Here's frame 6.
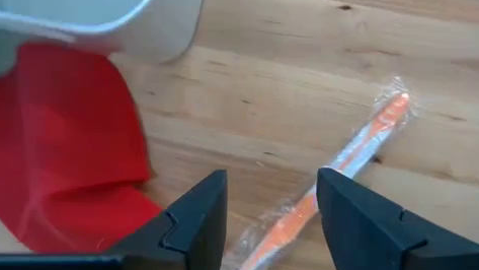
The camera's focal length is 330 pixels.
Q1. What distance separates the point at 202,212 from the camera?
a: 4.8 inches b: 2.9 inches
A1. b

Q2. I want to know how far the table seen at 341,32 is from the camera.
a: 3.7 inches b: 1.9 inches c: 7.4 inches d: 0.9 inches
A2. c

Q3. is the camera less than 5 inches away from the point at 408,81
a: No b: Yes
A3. a

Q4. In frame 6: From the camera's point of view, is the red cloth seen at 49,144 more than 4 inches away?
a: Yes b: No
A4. a

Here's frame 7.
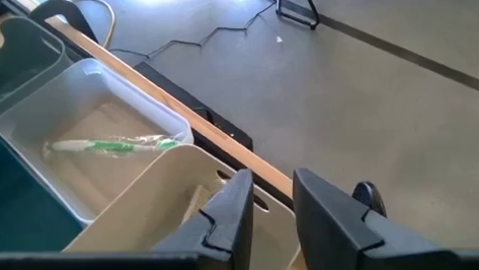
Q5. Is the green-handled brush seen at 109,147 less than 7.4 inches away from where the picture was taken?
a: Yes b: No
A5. b

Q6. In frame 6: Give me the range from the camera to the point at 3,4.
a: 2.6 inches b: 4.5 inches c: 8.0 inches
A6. c

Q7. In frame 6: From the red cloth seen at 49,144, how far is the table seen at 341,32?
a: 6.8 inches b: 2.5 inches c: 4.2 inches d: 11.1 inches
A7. a

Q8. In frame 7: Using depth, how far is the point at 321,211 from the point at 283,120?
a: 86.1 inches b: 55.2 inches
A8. b

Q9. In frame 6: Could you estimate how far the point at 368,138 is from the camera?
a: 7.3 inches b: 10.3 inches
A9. a

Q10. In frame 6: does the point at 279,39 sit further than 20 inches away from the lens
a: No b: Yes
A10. a

